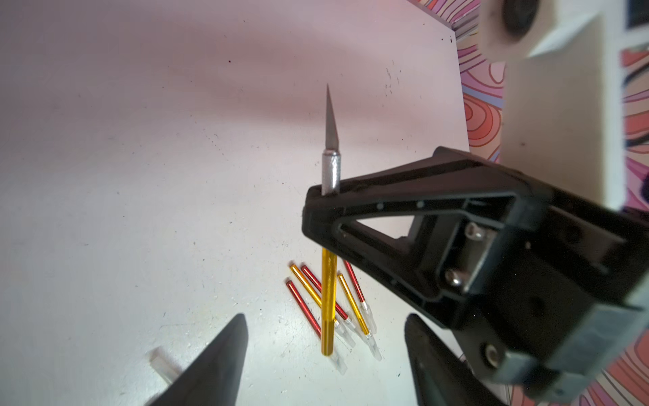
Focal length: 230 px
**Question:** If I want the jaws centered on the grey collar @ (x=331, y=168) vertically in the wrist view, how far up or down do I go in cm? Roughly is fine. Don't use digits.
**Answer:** five centimetres up

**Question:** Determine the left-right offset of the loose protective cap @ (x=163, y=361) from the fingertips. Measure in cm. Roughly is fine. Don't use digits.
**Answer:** fourteen centimetres left

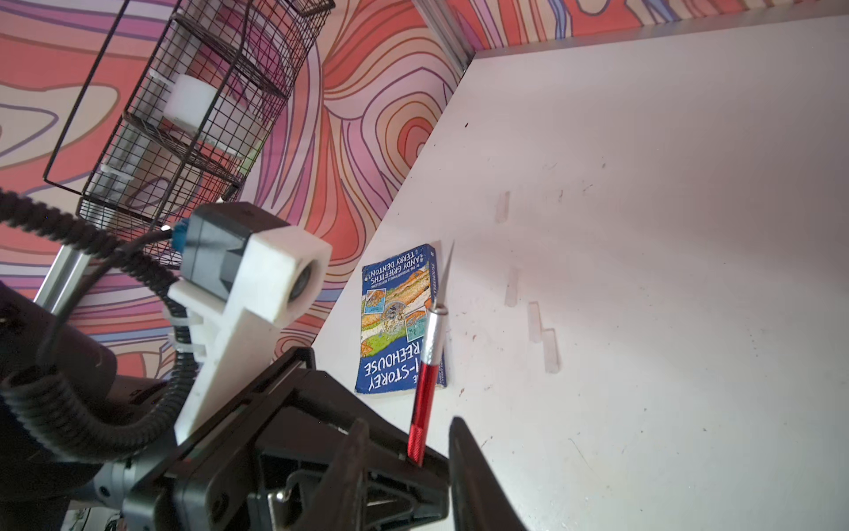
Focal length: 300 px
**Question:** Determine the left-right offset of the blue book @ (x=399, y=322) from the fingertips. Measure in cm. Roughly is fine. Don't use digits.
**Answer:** two centimetres left

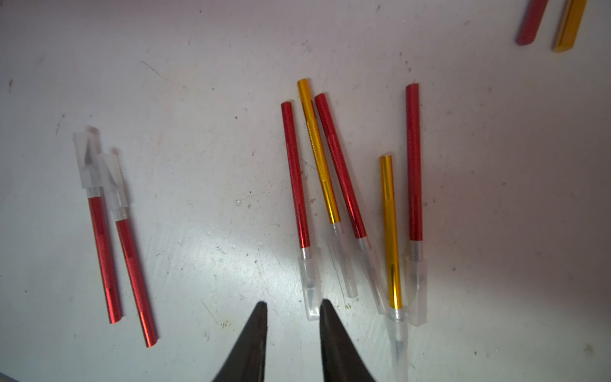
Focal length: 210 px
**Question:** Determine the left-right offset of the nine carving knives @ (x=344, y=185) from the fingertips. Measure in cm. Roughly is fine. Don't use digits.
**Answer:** three centimetres right

